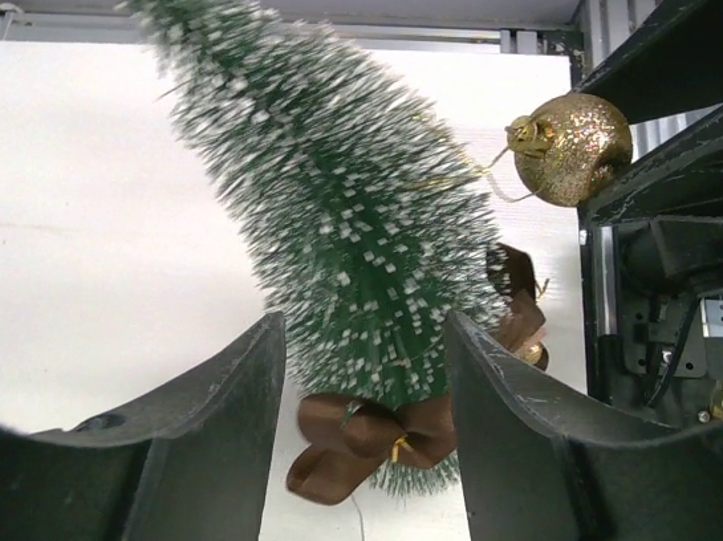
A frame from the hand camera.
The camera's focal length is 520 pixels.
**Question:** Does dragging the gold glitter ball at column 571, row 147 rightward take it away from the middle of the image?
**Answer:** Yes

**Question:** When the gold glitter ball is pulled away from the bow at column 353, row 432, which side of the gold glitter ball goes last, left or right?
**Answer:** Left

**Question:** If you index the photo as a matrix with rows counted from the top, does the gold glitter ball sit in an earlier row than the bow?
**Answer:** Yes

